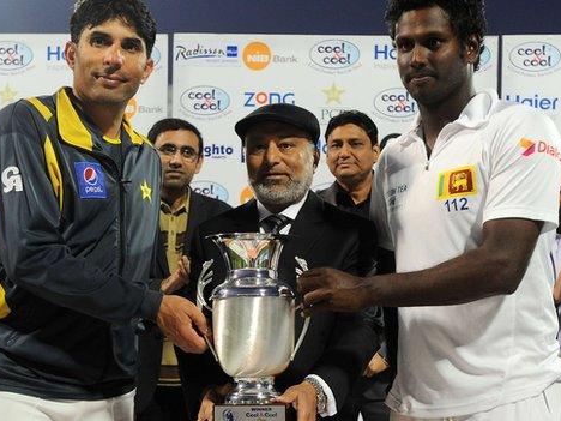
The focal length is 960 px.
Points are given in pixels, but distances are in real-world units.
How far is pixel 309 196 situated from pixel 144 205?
565 millimetres

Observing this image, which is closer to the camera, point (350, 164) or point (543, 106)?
point (350, 164)

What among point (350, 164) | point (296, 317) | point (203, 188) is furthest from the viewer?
point (203, 188)

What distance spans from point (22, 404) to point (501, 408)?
121 cm

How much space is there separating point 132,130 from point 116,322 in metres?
0.64

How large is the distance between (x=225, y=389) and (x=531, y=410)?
2.69ft

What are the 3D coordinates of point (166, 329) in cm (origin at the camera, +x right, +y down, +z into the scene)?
(-30, 31, 252)

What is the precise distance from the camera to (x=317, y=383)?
2584 millimetres

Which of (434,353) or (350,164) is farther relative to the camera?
(350,164)

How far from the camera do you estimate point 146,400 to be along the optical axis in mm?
4316

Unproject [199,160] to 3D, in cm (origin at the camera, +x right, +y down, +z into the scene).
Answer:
(-45, -28, 536)

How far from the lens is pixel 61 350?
251cm

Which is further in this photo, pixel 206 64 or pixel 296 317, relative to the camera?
pixel 206 64

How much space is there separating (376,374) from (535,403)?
2221mm

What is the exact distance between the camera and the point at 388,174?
8.88 feet

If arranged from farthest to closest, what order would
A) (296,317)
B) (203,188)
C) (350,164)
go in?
(203,188), (350,164), (296,317)

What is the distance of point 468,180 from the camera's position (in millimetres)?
2425

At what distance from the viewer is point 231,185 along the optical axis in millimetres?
6449

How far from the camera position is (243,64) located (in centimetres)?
652

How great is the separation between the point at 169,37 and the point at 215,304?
490 centimetres

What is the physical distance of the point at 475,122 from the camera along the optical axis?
97.4 inches

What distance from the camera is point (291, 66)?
655 cm

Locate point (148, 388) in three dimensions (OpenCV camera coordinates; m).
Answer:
(-0.60, 0.81, 4.33)
